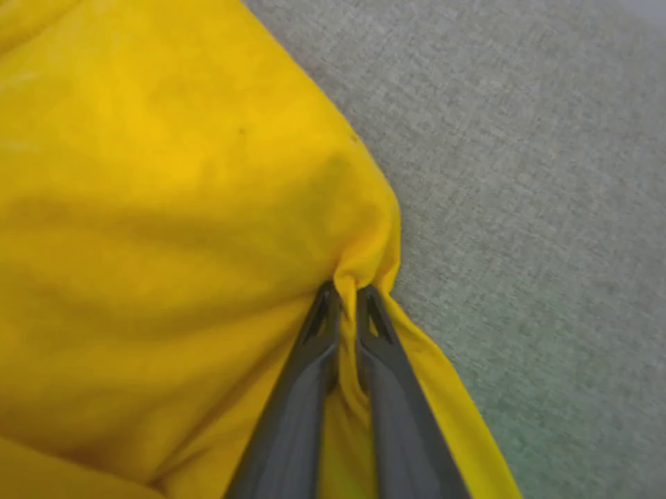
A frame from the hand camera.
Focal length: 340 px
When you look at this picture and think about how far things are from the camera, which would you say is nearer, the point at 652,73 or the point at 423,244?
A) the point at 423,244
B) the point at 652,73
A
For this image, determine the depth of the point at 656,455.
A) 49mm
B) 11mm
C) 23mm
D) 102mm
D
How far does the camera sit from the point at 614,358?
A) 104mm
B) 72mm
A
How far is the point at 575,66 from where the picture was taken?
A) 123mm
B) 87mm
A
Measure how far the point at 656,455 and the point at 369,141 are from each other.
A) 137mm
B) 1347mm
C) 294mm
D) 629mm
A
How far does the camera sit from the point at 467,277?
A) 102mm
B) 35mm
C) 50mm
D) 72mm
A
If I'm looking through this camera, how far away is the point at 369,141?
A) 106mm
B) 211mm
A
